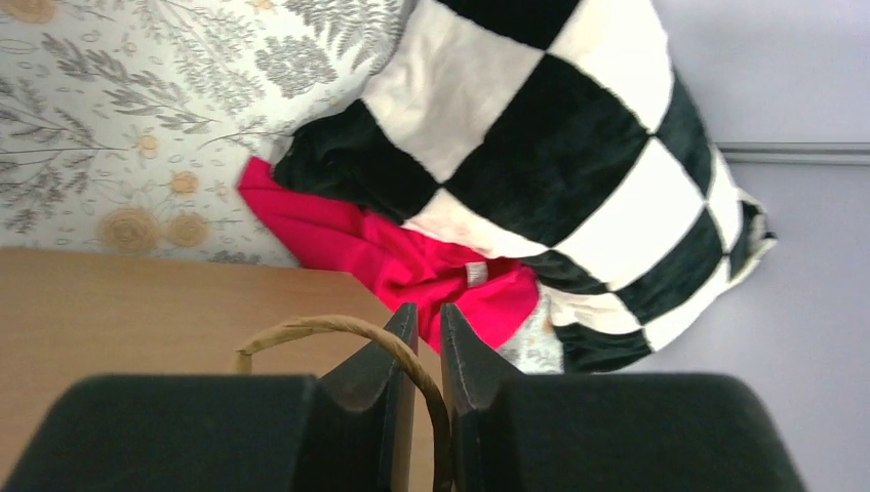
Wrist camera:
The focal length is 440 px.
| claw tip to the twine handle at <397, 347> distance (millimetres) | 50 |
